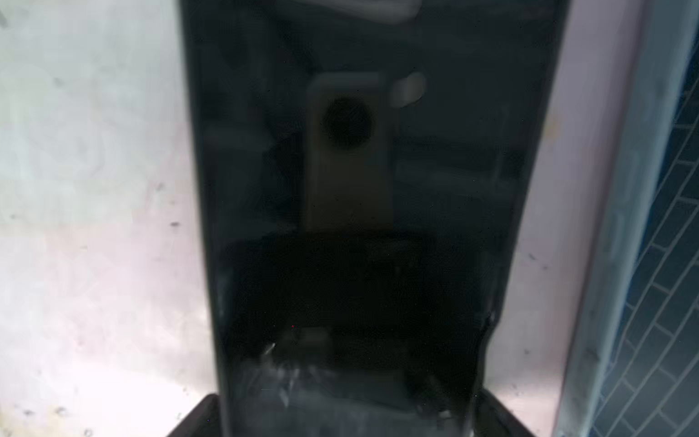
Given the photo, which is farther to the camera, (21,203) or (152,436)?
(152,436)

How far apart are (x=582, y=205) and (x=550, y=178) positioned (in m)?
0.012

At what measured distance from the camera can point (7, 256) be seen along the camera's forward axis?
0.274 feet

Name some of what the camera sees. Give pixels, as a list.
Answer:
- slab (346, 183)

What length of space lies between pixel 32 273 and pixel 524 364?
5.89 inches

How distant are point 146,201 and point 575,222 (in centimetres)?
11.6

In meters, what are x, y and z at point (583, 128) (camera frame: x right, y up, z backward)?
(0.059, 0.021, -0.080)

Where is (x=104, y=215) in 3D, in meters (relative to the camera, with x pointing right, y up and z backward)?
(-0.066, 0.001, -0.082)

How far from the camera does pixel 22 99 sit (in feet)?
0.243

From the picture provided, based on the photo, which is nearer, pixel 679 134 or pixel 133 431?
pixel 679 134

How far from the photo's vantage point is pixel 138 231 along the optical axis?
0.083 meters

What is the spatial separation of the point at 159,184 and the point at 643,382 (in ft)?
0.506

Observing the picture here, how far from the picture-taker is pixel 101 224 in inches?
3.23

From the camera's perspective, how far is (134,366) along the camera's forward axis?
9.4cm

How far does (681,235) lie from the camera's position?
0.084 m

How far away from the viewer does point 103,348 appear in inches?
3.61

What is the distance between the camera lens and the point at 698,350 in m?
0.086
